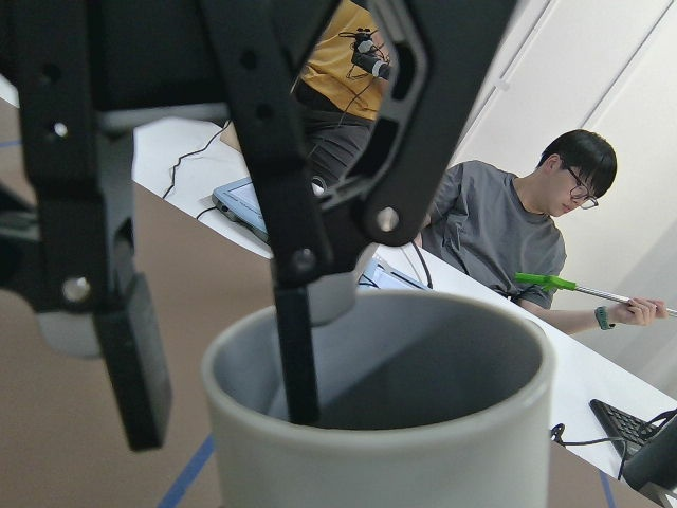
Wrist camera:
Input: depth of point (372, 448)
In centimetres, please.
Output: ~8.9 centimeters
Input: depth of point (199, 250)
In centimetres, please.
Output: ~57.1 centimeters
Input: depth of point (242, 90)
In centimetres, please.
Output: ~9.0 centimeters
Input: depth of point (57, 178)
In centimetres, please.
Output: ~8.9 centimeters
